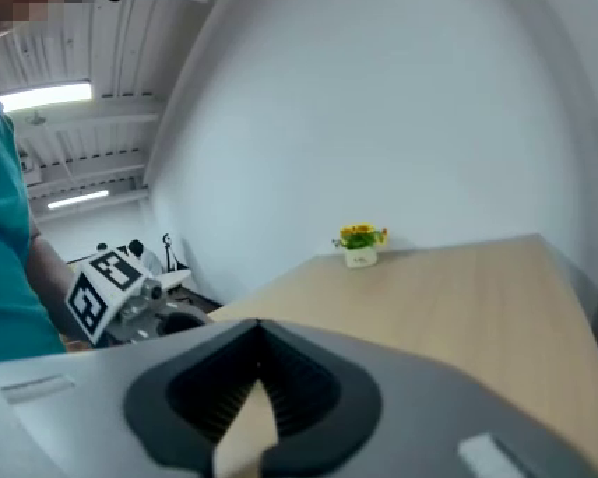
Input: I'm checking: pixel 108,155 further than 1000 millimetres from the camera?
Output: yep
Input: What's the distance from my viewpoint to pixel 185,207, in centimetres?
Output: I'd say 248.8 centimetres.
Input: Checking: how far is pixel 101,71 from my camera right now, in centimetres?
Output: Somewhere near 117.3 centimetres.
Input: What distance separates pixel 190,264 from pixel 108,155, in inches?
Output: 107.0 inches
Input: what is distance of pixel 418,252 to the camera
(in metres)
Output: I'd estimate 0.804 metres.
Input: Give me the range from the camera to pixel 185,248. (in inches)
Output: It's roughly 120.5 inches from the lens.
